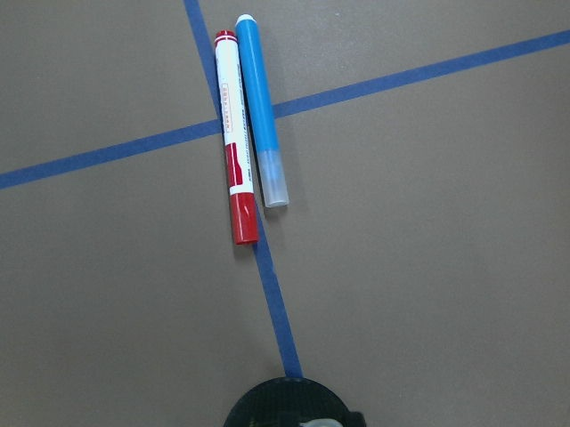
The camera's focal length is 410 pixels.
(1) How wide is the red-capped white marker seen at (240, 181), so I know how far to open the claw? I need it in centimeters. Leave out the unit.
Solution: 1.5
